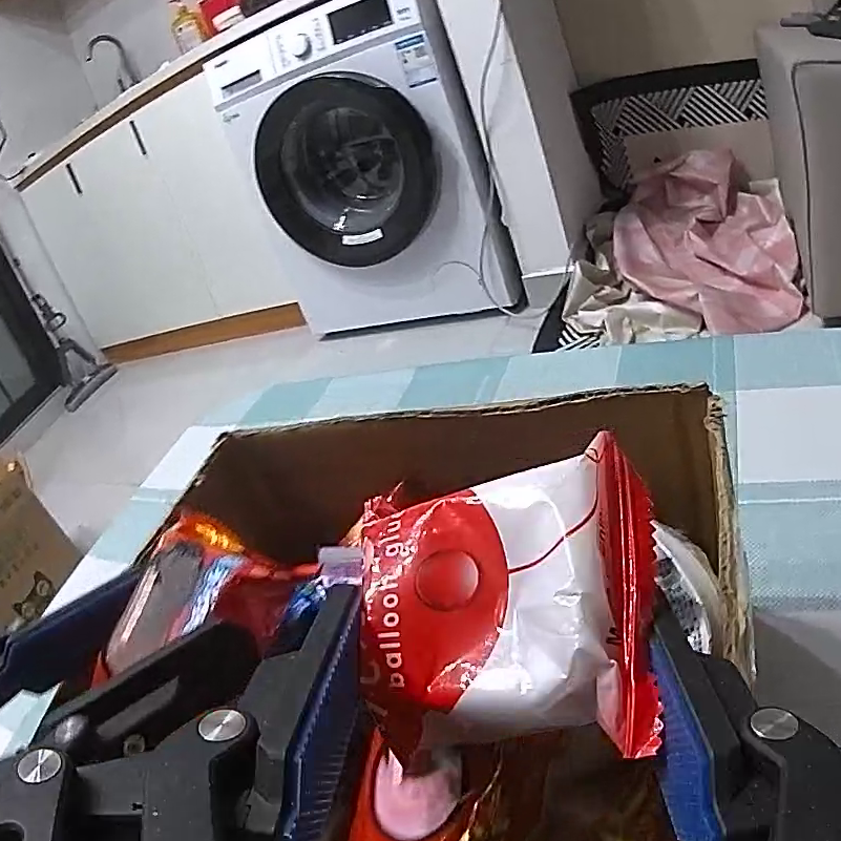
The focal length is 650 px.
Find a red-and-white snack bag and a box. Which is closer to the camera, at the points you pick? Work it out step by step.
Red-and-white snack bag: at (508, 597), depth ≈ 11.4 cm
Box: at (6, 554), depth ≈ 117.5 cm
Comparison: 11.4 < 117.5
Closer: red-and-white snack bag
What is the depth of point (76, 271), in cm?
244.3
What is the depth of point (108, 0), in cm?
214.6
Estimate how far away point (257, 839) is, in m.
0.064
